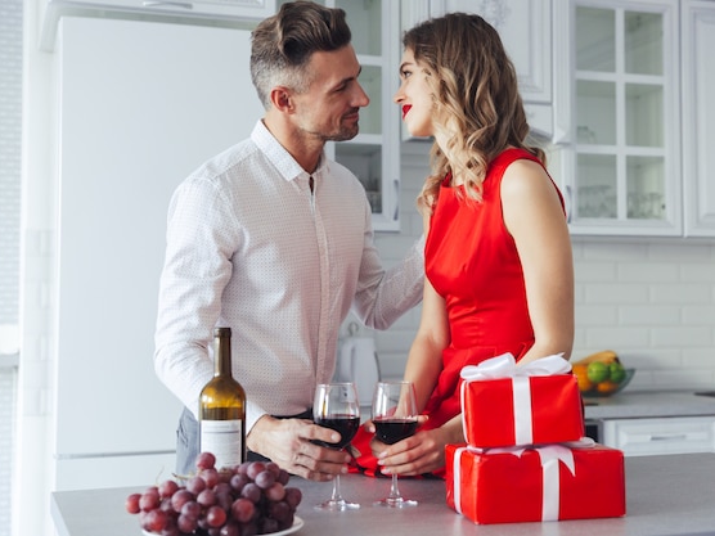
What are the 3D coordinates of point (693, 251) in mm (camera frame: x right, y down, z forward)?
(1479, -74, 4301)

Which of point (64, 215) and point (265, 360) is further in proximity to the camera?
point (64, 215)

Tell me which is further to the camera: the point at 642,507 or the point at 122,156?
the point at 122,156

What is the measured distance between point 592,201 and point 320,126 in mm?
1795

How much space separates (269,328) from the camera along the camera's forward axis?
2.21 m

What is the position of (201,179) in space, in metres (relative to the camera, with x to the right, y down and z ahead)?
(-0.35, -0.20, 2.17)

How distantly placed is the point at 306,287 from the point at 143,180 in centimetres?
83

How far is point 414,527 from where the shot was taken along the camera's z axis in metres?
1.41

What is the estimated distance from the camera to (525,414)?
4.79 ft

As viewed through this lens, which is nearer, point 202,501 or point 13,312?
point 202,501

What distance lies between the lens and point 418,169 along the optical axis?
3909mm

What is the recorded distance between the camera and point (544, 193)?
1.88 meters

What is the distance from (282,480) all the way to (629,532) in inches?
19.4

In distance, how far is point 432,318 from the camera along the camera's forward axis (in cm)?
222

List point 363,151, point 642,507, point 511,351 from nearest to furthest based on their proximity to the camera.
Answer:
point 642,507, point 511,351, point 363,151

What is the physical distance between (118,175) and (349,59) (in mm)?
865

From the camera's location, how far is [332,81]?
7.59 ft

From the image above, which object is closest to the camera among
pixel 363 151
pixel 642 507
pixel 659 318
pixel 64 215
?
pixel 642 507

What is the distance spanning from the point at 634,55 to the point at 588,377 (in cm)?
130

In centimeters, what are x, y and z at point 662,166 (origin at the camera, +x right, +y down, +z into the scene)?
(122, -41, 391)

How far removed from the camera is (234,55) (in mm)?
2973

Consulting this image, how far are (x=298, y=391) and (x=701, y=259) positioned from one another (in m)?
2.67

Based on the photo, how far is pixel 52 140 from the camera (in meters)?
3.40
